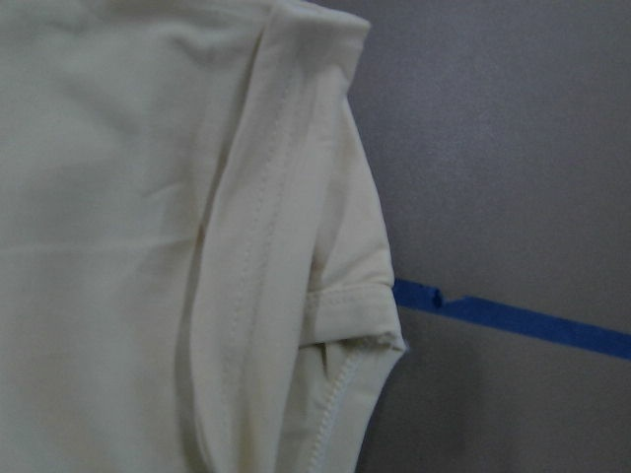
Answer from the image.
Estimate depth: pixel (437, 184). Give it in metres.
0.183 m

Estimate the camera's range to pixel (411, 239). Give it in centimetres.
17.8 cm

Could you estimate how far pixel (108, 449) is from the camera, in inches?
5.7 in

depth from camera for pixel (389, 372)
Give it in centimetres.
16.7 cm

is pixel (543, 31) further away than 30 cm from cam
no

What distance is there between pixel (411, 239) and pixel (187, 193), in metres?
0.086 m

